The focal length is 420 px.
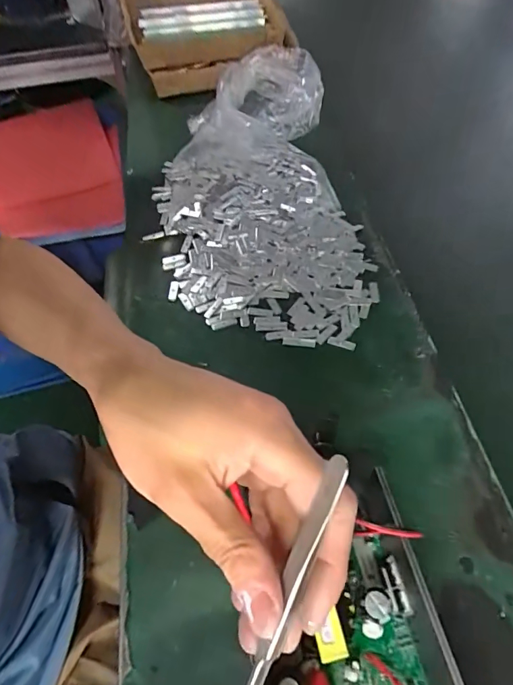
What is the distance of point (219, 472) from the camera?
0.565ft

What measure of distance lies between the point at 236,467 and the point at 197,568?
6.58 inches

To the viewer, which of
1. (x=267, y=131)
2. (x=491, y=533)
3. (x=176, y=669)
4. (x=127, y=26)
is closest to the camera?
(x=176, y=669)

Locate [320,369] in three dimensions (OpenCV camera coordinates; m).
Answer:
(0.057, 0.024, 0.369)

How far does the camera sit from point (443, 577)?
285 millimetres

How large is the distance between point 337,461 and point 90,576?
361 millimetres

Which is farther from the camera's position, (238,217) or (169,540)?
(238,217)

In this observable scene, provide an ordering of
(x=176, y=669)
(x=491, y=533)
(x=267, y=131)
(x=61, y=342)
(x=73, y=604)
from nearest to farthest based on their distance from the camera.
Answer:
(x=61, y=342)
(x=176, y=669)
(x=491, y=533)
(x=73, y=604)
(x=267, y=131)

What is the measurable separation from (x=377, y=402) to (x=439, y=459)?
63 mm

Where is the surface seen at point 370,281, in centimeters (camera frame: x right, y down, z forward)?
(11.6, -6.2, 42.2)

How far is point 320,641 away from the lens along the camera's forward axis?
217 mm

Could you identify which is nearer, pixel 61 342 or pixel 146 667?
pixel 61 342

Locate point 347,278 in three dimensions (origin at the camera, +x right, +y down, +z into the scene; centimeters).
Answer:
(9.3, -6.5, 42.5)

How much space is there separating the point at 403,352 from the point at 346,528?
24.7 cm

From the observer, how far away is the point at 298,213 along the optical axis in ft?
1.551

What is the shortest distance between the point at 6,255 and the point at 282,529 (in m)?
0.272

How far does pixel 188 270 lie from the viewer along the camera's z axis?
444 millimetres

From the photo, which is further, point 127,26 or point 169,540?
point 127,26

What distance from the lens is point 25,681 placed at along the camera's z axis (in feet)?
1.077

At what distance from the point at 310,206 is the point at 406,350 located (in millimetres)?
209

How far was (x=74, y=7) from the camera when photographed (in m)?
0.718

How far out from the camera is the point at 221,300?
0.420 meters

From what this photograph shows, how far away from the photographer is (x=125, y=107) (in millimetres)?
827
